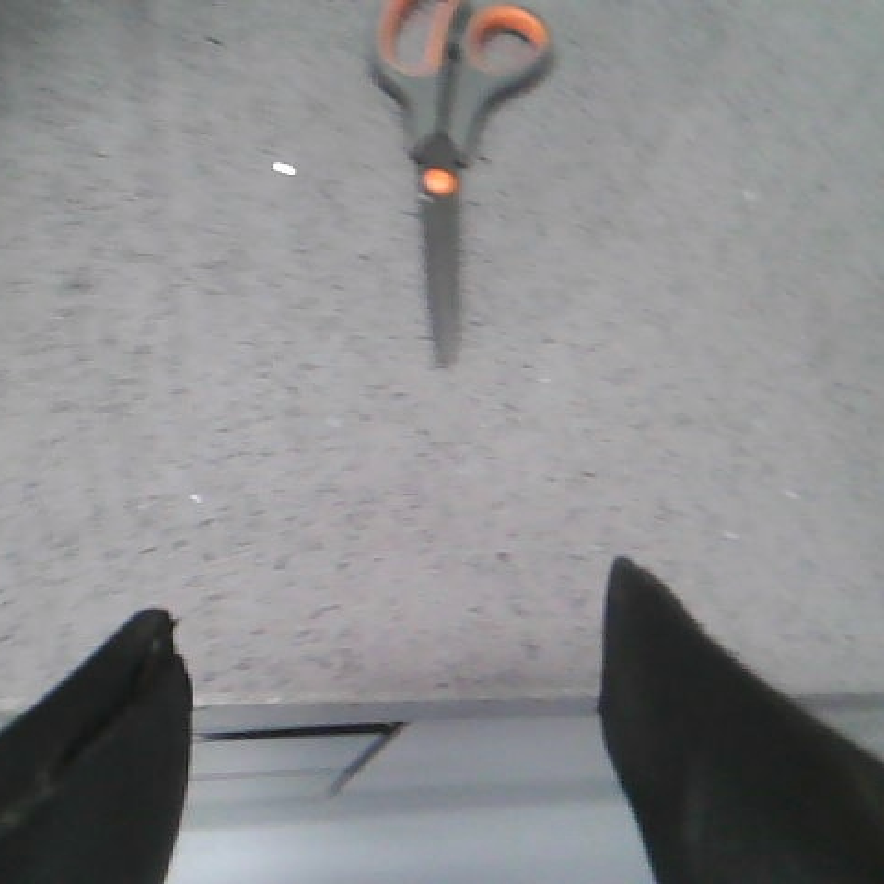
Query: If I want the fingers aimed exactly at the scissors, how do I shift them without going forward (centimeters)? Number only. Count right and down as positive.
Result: (2.2, -6.6)
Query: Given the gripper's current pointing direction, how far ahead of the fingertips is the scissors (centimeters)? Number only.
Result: 30.8
